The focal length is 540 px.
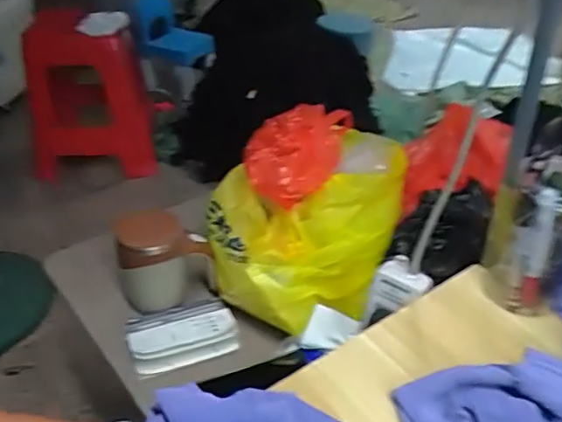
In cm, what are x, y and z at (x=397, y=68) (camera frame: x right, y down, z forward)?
(54.6, -66.7, 253.6)

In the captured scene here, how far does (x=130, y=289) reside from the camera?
81.5 centimetres

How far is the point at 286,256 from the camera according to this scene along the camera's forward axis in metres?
0.76

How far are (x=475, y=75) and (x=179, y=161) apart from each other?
1175 mm

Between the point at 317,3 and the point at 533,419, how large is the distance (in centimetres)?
235.9

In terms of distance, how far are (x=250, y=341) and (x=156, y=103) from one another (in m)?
1.65

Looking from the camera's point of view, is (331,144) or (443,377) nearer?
(443,377)

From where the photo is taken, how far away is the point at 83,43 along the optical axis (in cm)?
194.8

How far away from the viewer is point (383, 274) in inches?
23.78

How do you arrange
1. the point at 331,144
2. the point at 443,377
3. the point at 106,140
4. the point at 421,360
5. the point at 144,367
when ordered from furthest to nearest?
the point at 106,140 → the point at 331,144 → the point at 144,367 → the point at 421,360 → the point at 443,377

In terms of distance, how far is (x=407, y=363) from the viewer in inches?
20.74

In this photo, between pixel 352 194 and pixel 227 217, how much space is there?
7.09 inches

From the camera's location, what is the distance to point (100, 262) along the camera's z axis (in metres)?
0.81

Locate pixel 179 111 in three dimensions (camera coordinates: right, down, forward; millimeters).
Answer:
(-388, -384, 2140)

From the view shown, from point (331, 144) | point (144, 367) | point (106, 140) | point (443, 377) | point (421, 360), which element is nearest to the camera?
point (443, 377)

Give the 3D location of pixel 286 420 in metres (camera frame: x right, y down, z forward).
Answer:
(0.004, 0.163, 0.420)

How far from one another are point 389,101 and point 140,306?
5.029 feet

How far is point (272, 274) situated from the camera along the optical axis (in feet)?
2.30

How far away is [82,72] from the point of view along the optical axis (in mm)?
2109

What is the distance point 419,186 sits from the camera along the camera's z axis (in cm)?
86.3

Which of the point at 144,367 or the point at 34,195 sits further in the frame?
the point at 34,195

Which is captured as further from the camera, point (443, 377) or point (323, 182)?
point (323, 182)

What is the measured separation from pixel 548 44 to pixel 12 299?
1.34 m
